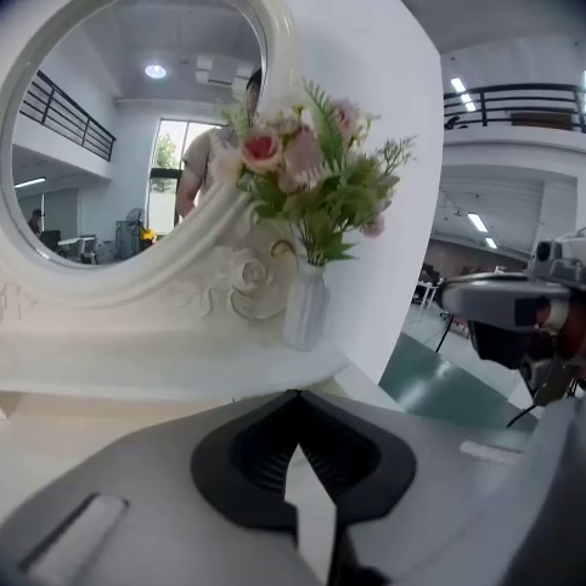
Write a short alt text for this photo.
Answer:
A gripper's view of a flower arrangement next to a decorative white mirror in a bright indoor space.
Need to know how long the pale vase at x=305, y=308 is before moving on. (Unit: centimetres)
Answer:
12.3 centimeters
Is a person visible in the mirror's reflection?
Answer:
Yes, part of a person is reflected in the mirror.
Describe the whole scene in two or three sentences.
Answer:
A vase of pink flowers and green leaves stands on a white vanity beside an ornate round-edged mirror. The mirror reflects a person and a tall window in a large room with an upper railing. Part of a gripper fills the bottom of the view, and some mechanical equipment shows on the right.
